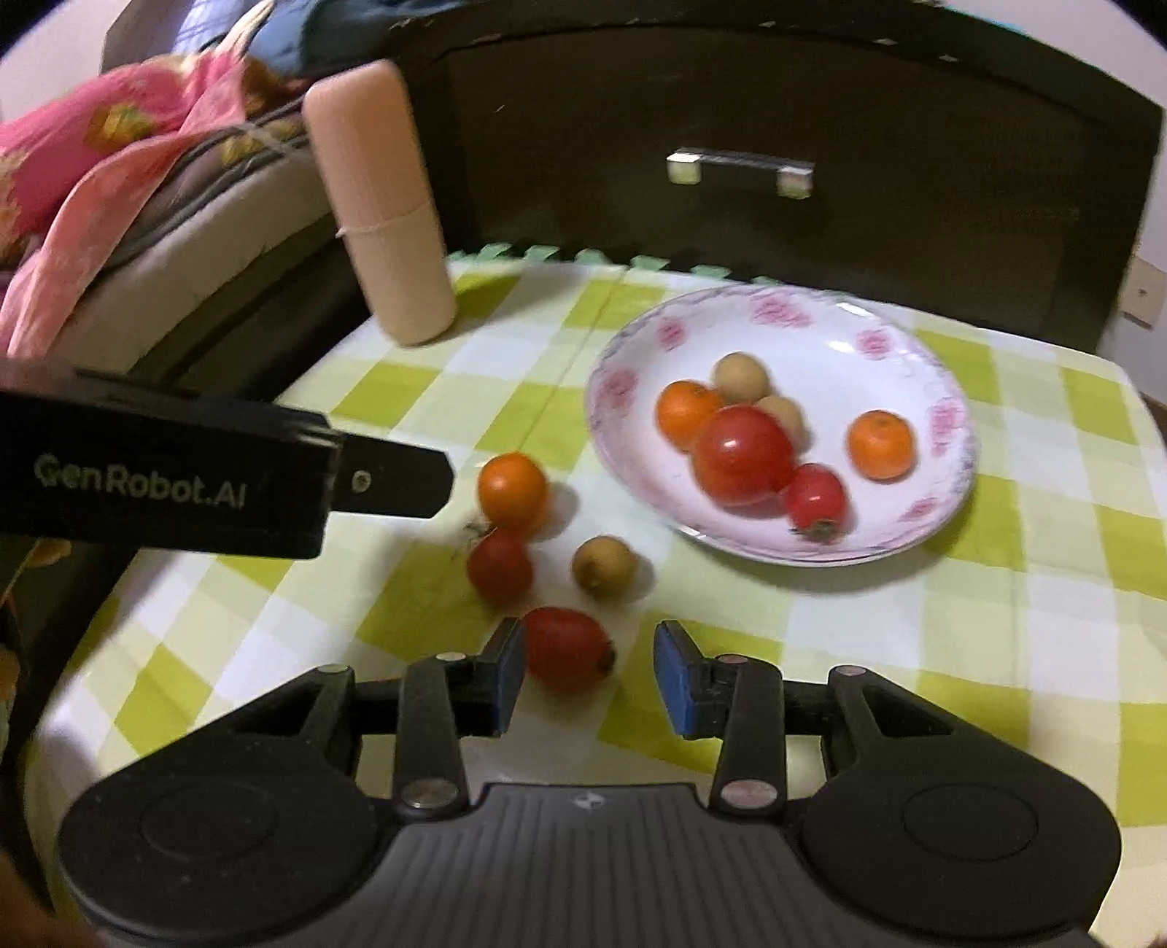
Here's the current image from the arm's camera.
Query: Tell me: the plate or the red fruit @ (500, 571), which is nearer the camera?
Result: The nearer to the camera, of the plate and the red fruit @ (500, 571), is the red fruit.
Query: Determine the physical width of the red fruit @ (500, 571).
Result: To grasp the red fruit @ (500, 571), the gripper must open about 0.025 meters.
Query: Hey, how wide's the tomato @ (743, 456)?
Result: For the tomato @ (743, 456), the width is 0.039 meters.
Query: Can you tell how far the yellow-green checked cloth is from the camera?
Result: The depth of the yellow-green checked cloth is 0.171 meters.
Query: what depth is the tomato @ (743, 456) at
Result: The range from the camera to the tomato @ (743, 456) is 0.198 meters.
